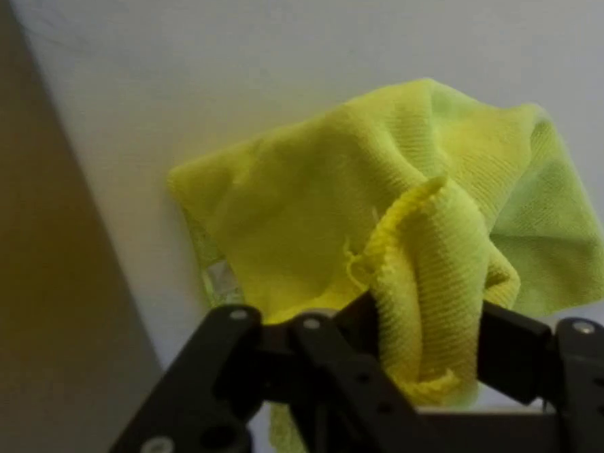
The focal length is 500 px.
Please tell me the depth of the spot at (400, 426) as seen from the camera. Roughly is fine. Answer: Around 8 cm
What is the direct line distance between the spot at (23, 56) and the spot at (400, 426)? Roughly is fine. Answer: Around 30 cm
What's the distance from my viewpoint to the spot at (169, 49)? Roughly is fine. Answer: Around 27 cm
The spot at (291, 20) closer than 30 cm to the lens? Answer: Yes
